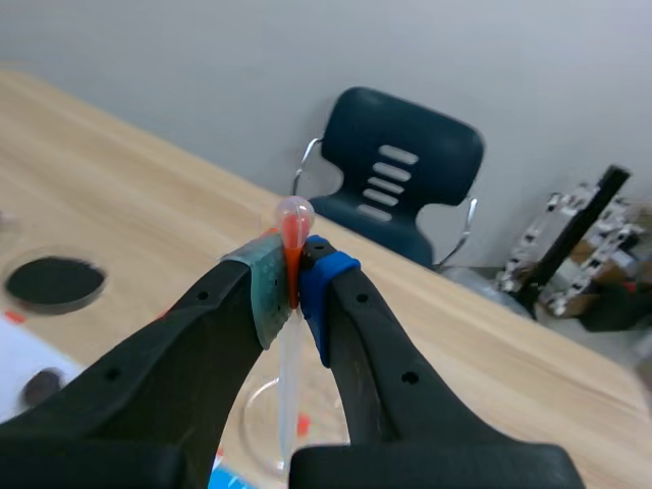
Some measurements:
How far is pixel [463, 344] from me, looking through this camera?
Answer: Depth: 0.50 m.
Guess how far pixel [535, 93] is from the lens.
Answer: About 1.37 m.
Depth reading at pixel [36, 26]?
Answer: It's roughly 0.95 m from the lens.
